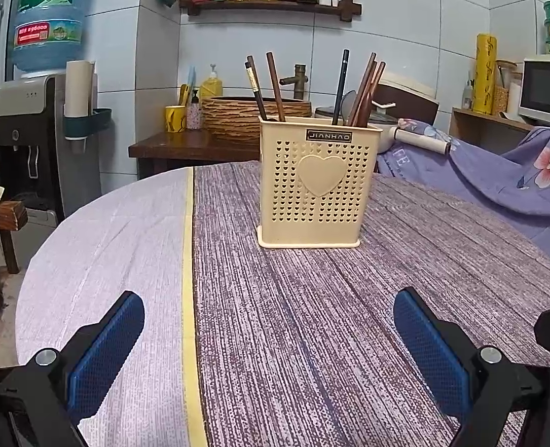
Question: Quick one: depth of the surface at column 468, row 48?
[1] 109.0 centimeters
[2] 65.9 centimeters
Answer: [1]

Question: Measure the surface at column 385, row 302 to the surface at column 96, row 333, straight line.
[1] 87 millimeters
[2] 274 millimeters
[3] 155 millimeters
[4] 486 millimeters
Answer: [2]

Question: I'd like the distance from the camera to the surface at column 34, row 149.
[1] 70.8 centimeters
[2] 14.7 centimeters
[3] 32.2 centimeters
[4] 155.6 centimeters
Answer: [1]

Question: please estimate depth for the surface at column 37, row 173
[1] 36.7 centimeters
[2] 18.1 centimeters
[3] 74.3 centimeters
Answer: [3]

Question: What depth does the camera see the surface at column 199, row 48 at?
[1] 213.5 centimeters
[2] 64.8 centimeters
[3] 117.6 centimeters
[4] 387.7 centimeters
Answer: [3]

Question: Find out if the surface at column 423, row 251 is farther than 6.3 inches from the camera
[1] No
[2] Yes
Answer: [2]

